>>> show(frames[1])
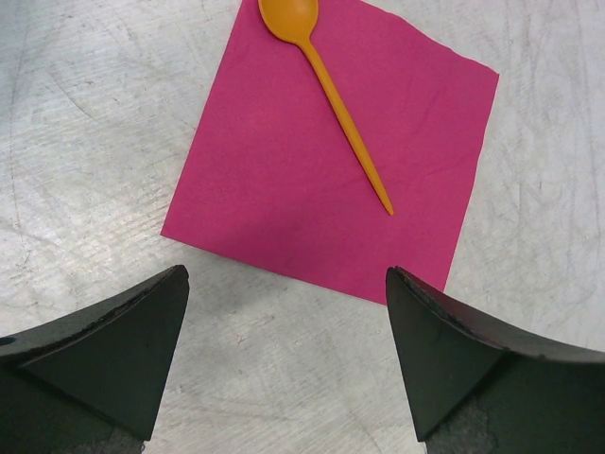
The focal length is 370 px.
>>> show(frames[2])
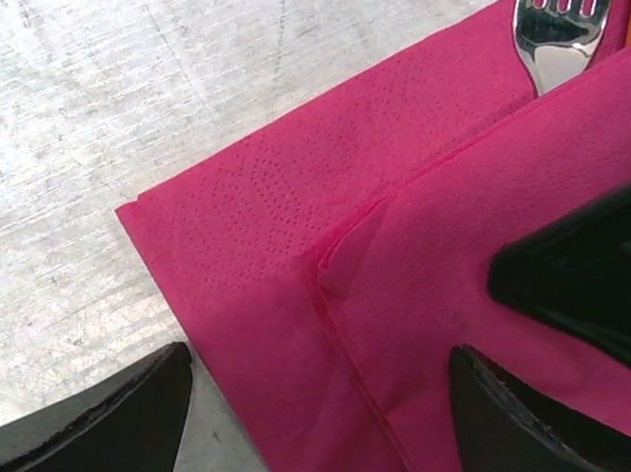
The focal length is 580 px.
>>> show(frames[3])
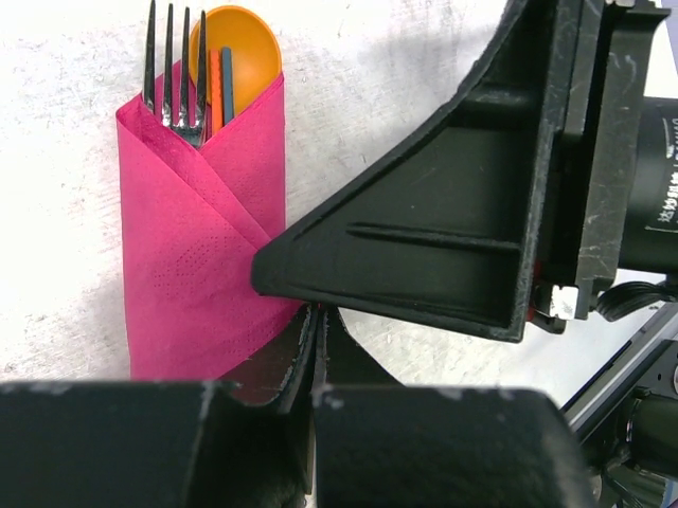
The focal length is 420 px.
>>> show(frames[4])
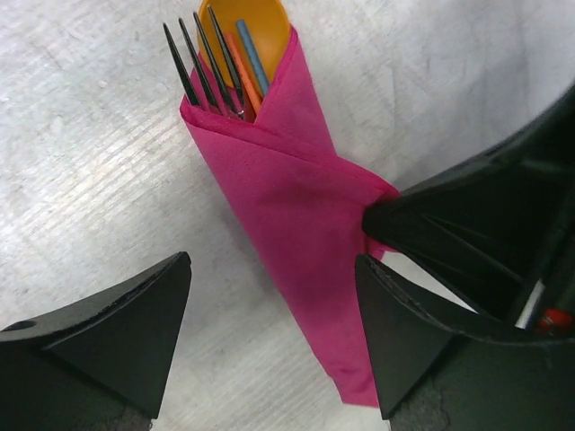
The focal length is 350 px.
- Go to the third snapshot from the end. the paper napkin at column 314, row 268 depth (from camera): 6.0 inches
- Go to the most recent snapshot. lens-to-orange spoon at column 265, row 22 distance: 6.3 inches
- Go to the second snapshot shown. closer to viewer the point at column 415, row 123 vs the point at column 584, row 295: the point at column 584, row 295
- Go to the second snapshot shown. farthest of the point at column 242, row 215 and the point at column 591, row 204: the point at column 242, row 215
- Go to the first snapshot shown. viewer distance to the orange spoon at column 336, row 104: 9.9 inches
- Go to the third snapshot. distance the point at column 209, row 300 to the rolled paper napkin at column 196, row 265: 0.5 inches
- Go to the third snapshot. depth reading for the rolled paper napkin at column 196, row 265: 6.0 inches
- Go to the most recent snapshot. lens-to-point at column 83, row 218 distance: 6.4 inches
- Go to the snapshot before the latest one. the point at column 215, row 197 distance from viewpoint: 6.4 inches
